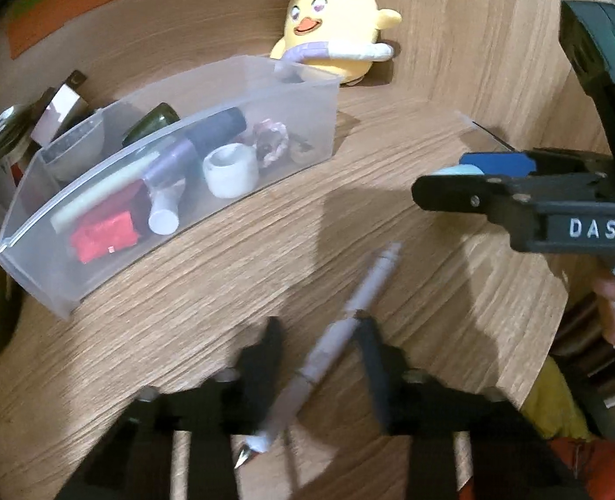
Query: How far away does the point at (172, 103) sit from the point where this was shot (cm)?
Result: ~22.6 centimeters.
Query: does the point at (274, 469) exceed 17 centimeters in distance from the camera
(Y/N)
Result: N.
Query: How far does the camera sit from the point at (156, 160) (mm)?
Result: ~124 millimeters.
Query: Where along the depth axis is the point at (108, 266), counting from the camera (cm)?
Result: ~14.1 centimeters.
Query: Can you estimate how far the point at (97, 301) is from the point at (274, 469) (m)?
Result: ~0.150 meters.
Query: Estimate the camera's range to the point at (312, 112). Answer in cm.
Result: ~17.3 centimeters.
